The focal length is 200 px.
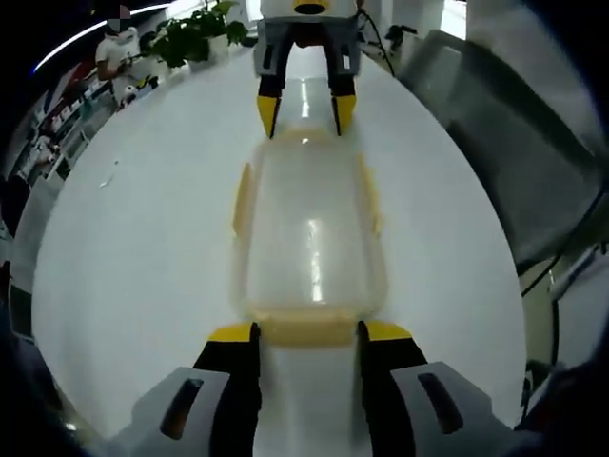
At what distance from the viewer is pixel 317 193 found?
17.8 centimetres

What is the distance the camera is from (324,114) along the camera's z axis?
0.796 ft

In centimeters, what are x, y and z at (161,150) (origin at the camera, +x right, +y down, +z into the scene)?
(-23.2, -12.3, 23.6)

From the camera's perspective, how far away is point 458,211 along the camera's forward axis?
0.166 m

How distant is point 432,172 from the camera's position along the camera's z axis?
190 millimetres

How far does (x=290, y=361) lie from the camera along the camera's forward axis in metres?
0.116

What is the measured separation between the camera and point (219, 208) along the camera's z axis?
176 mm

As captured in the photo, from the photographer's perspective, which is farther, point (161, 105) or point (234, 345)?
point (161, 105)

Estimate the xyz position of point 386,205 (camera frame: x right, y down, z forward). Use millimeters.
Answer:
(69, -22, 171)

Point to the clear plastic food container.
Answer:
(307, 238)

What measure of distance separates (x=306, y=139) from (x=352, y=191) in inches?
3.52

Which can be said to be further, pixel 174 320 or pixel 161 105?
pixel 161 105

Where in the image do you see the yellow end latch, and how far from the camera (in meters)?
(307, 329), 0.116 meters

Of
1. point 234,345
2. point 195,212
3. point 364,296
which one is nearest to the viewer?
point 234,345

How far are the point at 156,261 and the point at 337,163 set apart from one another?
206 millimetres

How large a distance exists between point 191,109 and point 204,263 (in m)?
0.334

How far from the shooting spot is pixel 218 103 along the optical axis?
0.289 m

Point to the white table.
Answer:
[133,286]

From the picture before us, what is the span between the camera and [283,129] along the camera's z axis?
0.746ft

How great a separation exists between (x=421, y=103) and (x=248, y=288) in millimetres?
394

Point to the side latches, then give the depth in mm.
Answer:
(243,198), 177 mm
